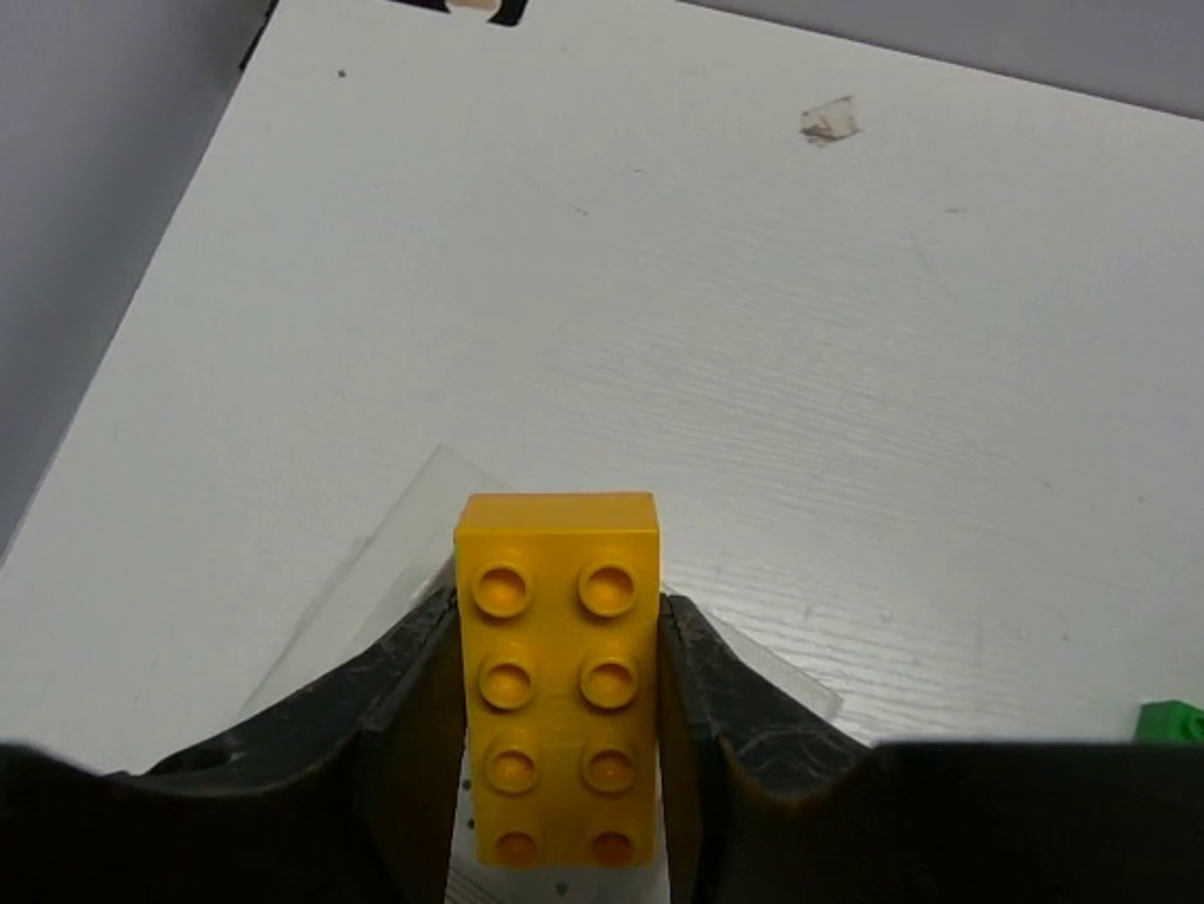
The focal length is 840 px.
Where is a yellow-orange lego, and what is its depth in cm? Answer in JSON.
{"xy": [556, 568], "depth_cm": 13.0}
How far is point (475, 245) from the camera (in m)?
0.36
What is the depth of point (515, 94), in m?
0.38
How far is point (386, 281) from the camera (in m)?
0.35
